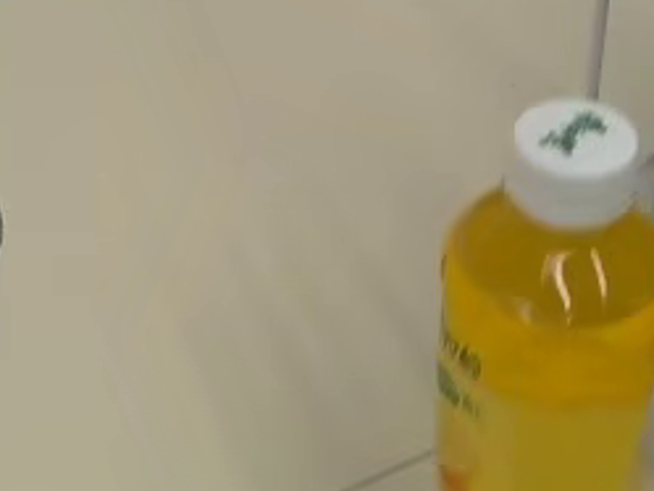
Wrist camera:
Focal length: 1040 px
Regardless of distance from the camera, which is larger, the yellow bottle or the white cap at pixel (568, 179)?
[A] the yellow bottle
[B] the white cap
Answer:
[A]
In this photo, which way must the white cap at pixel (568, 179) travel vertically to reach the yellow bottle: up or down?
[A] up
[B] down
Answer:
[B]
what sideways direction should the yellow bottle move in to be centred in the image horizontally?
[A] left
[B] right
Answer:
[A]
